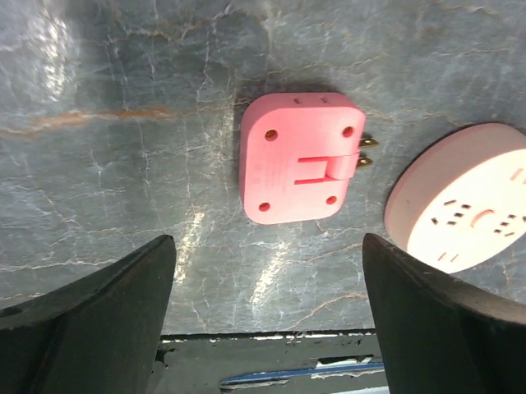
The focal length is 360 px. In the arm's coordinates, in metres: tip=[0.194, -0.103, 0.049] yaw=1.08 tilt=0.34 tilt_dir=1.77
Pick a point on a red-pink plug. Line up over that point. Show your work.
Red-pink plug: pixel (300, 158)
Spot straight below the gripper: (251, 200)
Gap right in the image ≈ 0.025 m
Gap up in the image ≈ 0.020 m
Image right, in the arm's axes = (cos(yaw), sin(yaw)) = (cos(1.08), sin(1.08)) = (0.471, 0.882)
Image up, in the arm's axes = (-sin(yaw), cos(yaw)) = (-0.882, 0.471)
Move = gap right × image right + gap up × image up = 0.025 × (0.471, 0.882) + 0.020 × (-0.882, 0.471) = (-0.006, 0.031) m
Target = tip + move = (0.194, -0.103) + (-0.006, 0.031) = (0.188, -0.072) m
Distance to move = √((-0.006)² + 0.031²) = 0.032 m
Lined up before moving (within 0.02 m)? 0.032 ≥ 0.02, so no
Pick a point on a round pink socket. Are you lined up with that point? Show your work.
Round pink socket: pixel (472, 198)
Spot straight below the gripper: (251, 200)
Gap right in the image ≈ 0.123 m
Gap up in the image ≈ -0.015 m
Image right, in the arm's axes = (cos(yaw), sin(yaw)) = (cos(1.08), sin(1.08)) = (0.471, 0.882)
Image up, in the arm's axes = (-sin(yaw), cos(yaw)) = (-0.882, 0.471)
Move = gap right × image right + gap up × image up = 0.123 × (0.471, 0.882) + (-0.015) × (-0.882, 0.471) = (0.071, 0.101) m
Target = tip + move = (0.194, -0.103) + (0.071, 0.101) = (0.265, -0.002) m
Distance to move = √(0.071² + 0.101²) = 0.123 m
Lined up (within 0.02 m)? 0.123 ≥ 0.02, so no
